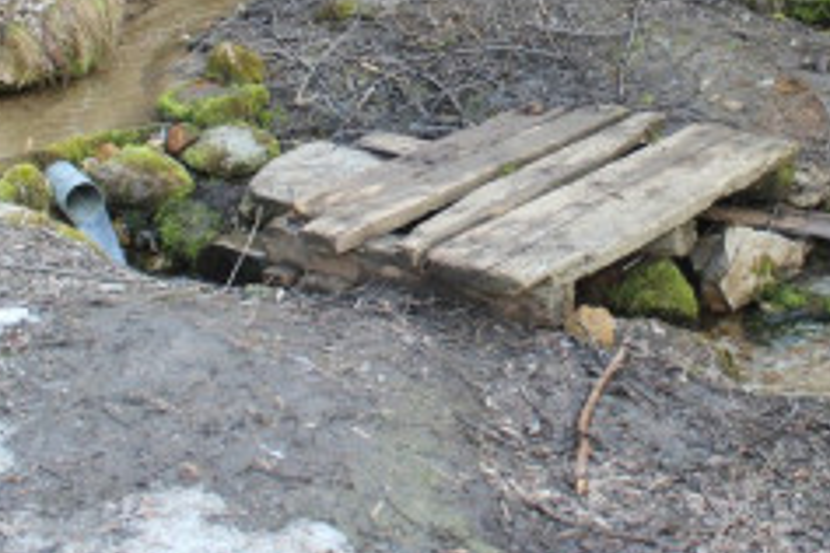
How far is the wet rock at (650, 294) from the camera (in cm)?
495.7
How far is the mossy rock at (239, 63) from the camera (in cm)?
644.1
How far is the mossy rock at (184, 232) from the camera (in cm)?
552.0
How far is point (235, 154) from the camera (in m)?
5.805
